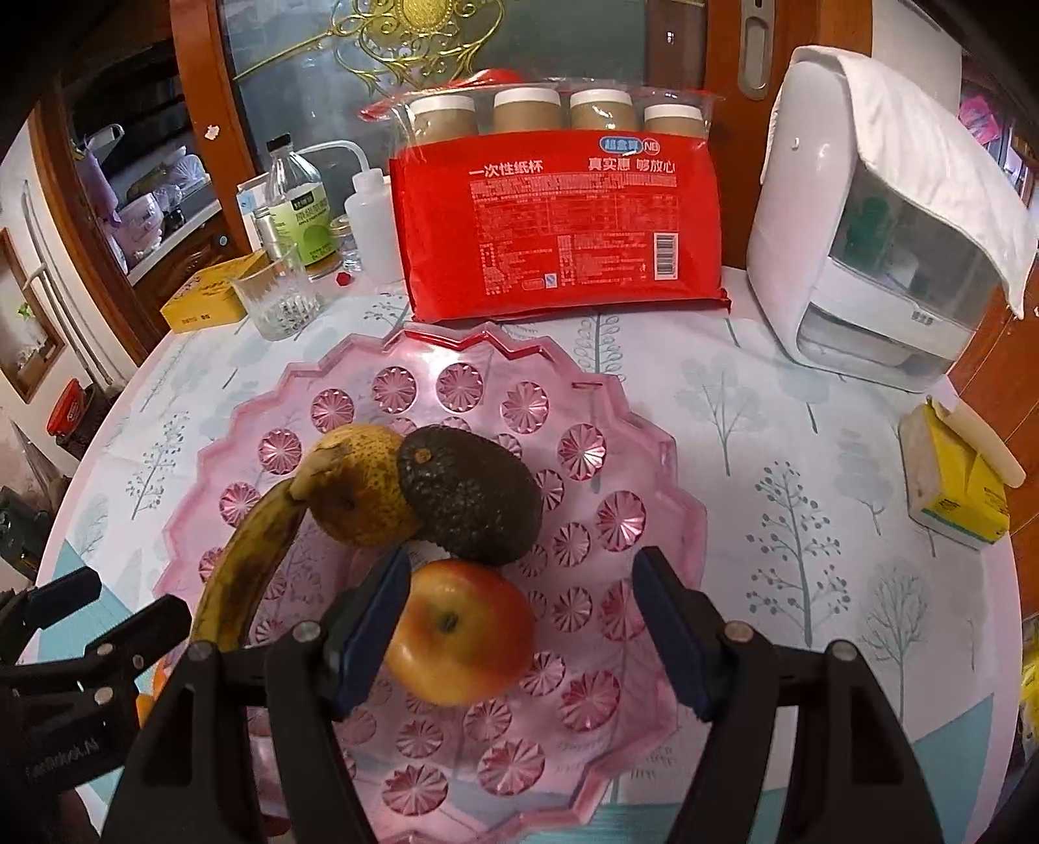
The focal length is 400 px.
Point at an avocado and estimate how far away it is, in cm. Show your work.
Position in the image: (474, 496)
Opposite edges: (396, 463), (539, 528)
Size in pixels = sqrt((539 - 396)^2 + (528 - 463)^2) = 157 px
True size: about 7.0 cm
Depth = focal length * true size / size in pixels = 400 * 7.0 / 157 = 17.8 cm
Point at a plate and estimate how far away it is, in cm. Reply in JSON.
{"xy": [525, 760], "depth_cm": 11.9}
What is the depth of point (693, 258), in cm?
29.0
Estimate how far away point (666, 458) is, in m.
0.171
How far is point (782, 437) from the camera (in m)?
0.252
